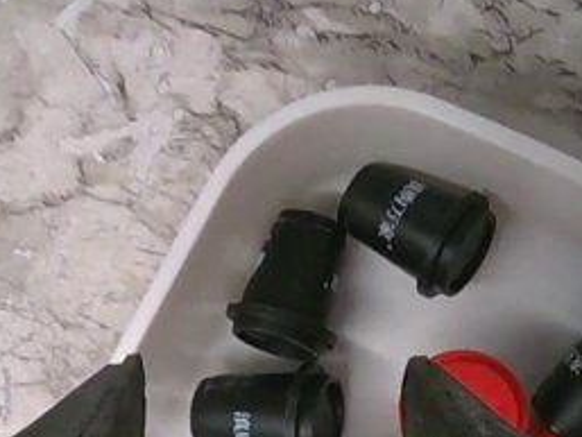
Is the spot at pixel <458, 279> more distant from the camera than 20 centimeters? Write 1 for yes and 0 for no.
1

Is the spot at pixel <560, 143> more distant from the camera than 10 centimeters? Write 1 for yes and 0 for no.
1

Is the spot at pixel <173, 311> more distant from the camera than 50 centimeters? Write 1 for yes and 0 for no.
0

